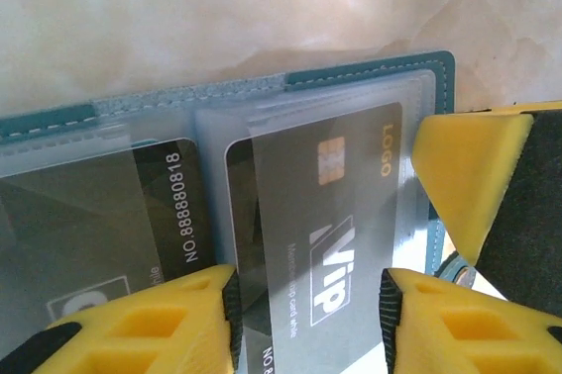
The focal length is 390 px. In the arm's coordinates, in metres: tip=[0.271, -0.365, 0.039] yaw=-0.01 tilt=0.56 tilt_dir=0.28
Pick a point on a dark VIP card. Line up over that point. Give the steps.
Dark VIP card: pixel (327, 210)
Where the gripper would land: (295, 265)
Error right in the picture ≈ 0.010 m
Error up in the picture ≈ 0.013 m
Picture right, in the arm's axes = (cos(yaw), sin(yaw)) = (cos(-0.01), sin(-0.01)) = (1.000, -0.010)
Picture up, in the arm's axes = (-sin(yaw), cos(yaw)) = (0.010, 1.000)
Move = error right · picture right + error up · picture up = 0.010 · (1.000, -0.010) + 0.013 · (0.010, 1.000) = (0.010, 0.013) m
Target = tip + move = (0.271, -0.365) + (0.010, 0.013) = (0.281, -0.352) m
Length of the move = √(0.010² + 0.013²) = 0.016 m
Lined up already (within 0.02 m)? 0.016 < 0.02, so yes
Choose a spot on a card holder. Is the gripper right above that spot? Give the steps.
Card holder: pixel (372, 73)
Where the gripper would land: (295, 265)
Error right in the picture ≈ 0.031 m
Error up in the picture ≈ 0.046 m
Picture right, in the arm's axes = (cos(yaw), sin(yaw)) = (cos(-0.01), sin(-0.01)) = (1.000, -0.010)
Picture up, in the arm's axes = (-sin(yaw), cos(yaw)) = (0.010, 1.000)
Move = error right · picture right + error up · picture up = 0.031 · (1.000, -0.010) + 0.046 · (0.010, 1.000) = (0.031, 0.046) m
Target = tip + move = (0.271, -0.365) + (0.031, 0.046) = (0.302, -0.319) m
Length of the move = √(0.031² + 0.046²) = 0.055 m
Lined up (within 0.02 m)? 0.055 ≥ 0.02, so no
